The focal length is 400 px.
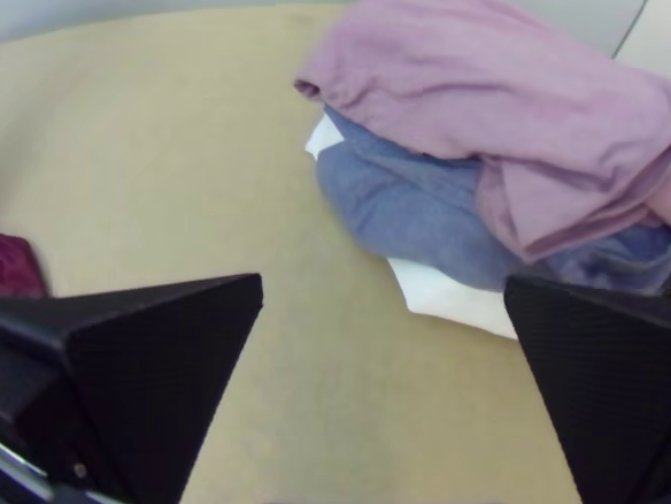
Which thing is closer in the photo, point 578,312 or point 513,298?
point 578,312

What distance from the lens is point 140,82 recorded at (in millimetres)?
410

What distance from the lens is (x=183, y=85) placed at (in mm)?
405

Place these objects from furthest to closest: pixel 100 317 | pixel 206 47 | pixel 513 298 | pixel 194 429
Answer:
pixel 206 47
pixel 513 298
pixel 194 429
pixel 100 317

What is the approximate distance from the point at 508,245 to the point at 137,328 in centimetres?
18.7

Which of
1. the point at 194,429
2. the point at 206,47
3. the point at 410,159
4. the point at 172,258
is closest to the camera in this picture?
the point at 194,429

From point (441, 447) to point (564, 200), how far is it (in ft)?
0.676

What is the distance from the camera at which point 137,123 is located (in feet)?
1.266

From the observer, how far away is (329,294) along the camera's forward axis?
31.8 centimetres

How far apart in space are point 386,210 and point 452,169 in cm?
6.4

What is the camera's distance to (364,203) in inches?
11.82

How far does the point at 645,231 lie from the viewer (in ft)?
0.562

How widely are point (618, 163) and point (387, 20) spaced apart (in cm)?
19.5

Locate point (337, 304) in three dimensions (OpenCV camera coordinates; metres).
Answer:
(0.001, 0.042, 0.315)

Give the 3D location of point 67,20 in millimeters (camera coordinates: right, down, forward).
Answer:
(-501, -372, 491)

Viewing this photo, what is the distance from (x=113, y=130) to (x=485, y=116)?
39.1 centimetres

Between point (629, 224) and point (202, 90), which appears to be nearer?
point (629, 224)

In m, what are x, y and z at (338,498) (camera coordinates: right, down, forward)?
(-0.004, 0.189, 0.258)

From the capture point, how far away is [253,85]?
401 millimetres

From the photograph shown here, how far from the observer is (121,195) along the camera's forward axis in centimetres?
35.4

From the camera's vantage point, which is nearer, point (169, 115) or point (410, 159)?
point (410, 159)

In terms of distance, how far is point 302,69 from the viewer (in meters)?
0.291

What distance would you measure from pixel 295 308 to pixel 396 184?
0.126m
